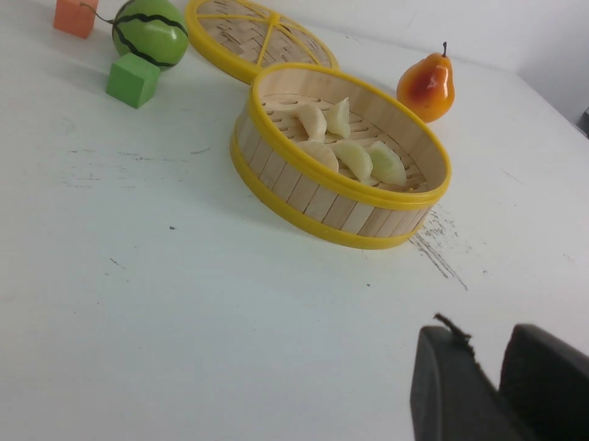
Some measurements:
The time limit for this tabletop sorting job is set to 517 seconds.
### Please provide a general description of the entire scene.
A pale, scuffed tabletop holds a round, yellow-rimmed basket containing several pale pieces that resemble dumplings. Around it are a round woven lid, a pear-shaped item, a striped green item resembling a watermelon, and two small blocks. Dark gripper fingers are visible at the lower right edge.

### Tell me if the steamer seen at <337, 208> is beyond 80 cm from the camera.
no

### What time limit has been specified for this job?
517 seconds

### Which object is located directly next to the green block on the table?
The green striped object resembling a watermelon is next to the green block.

